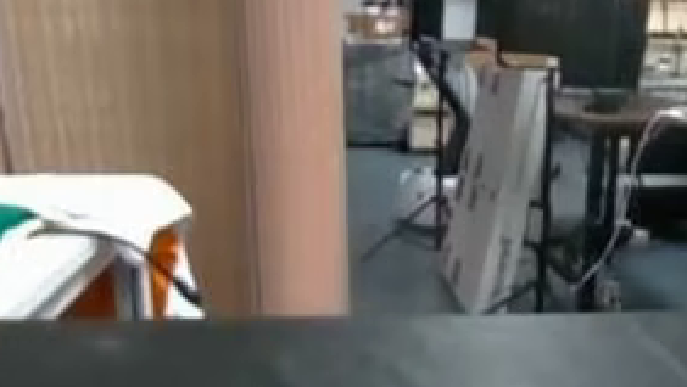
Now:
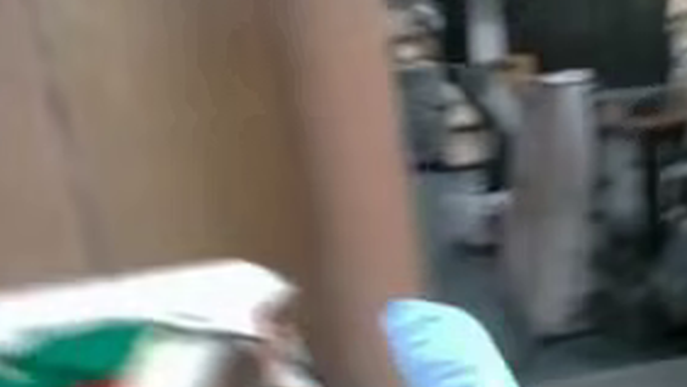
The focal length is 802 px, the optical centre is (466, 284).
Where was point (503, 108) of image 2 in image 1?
[463, 87]
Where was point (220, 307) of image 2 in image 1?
[107, 213]
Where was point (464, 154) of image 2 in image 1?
[425, 136]
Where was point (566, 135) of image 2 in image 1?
[521, 121]
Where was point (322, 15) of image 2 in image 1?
out of view
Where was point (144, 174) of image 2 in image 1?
[70, 83]
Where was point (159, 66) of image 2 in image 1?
out of view
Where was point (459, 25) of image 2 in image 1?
out of view
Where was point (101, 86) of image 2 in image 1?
out of view
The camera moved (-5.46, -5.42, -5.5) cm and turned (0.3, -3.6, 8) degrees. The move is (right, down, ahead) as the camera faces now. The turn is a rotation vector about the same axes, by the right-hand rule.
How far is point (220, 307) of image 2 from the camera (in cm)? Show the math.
In image 1: (107, 213)
Lens distortion: small
Without the rotation = (107, 213) rotated by (-0.3, 3.6, -8) degrees = (160, 265)
Disparity in x = 160 - 220 = -60 px
Pixels from centre = 160 - 466 = -306 px
Depth = (focal length × move right - pixels from centre × move ahead) / disparity = (802 × (-5.46) - (-306) × (-5.5)) / (-60) = (-4378.92 - 1683) / (-60) = -6061.92 / (-60) = 101.0 cm
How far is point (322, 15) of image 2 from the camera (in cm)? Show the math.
In image 1: out of view, so can't triangulate
Depth ≈ 159.6 cm
